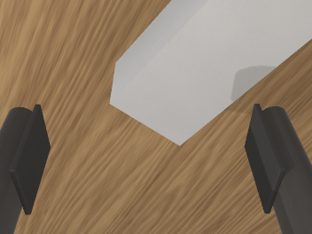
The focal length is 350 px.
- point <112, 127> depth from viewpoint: 8.4 in
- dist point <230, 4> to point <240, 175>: 5.7 in
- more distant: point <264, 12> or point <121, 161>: point <121, 161>
